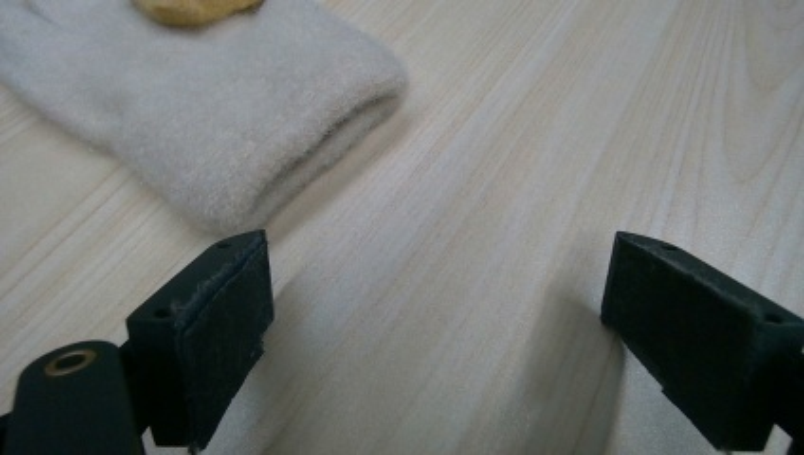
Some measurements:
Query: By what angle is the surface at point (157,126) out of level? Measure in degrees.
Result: 15
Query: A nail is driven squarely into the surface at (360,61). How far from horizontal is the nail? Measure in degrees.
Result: 83
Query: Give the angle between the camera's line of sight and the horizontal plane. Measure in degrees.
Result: 62
